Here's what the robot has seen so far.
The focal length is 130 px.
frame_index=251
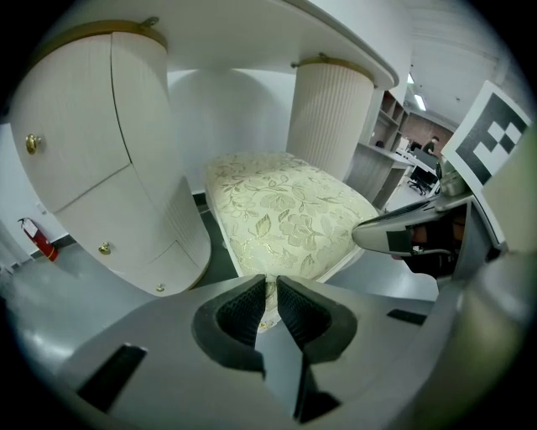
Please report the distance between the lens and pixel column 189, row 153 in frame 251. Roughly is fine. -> 21 inches or so.
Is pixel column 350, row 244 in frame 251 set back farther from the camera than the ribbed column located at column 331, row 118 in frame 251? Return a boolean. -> False
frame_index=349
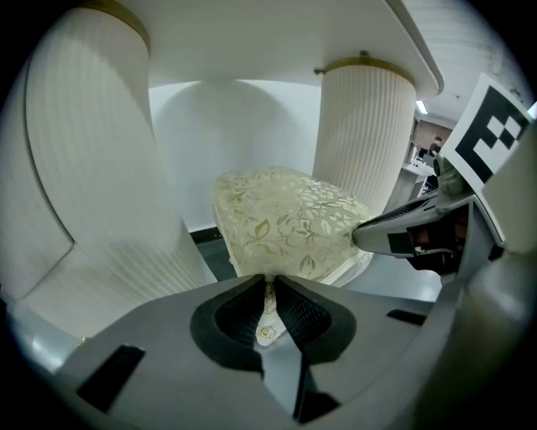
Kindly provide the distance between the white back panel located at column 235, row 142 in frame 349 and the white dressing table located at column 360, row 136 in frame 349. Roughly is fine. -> approx 17 inches
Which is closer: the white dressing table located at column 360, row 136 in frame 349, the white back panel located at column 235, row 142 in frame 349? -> Going with the white dressing table.
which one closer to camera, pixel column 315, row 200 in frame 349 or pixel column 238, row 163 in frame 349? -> It's pixel column 315, row 200 in frame 349.
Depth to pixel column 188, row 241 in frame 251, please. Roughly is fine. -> The camera is 13 inches from pixel column 188, row 241 in frame 251.
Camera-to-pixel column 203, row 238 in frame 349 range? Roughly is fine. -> 26 inches or so.
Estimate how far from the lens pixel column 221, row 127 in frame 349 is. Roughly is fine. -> Somewhere near 16 inches.
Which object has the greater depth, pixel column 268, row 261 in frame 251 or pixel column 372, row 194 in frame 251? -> Pixel column 372, row 194 in frame 251 is further away.
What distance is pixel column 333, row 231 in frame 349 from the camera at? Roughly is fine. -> Approximately 6 inches.
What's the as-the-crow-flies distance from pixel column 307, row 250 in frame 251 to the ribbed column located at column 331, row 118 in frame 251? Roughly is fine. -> I get 16 inches.
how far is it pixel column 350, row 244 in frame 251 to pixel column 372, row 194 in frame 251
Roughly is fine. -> Around 46 inches.
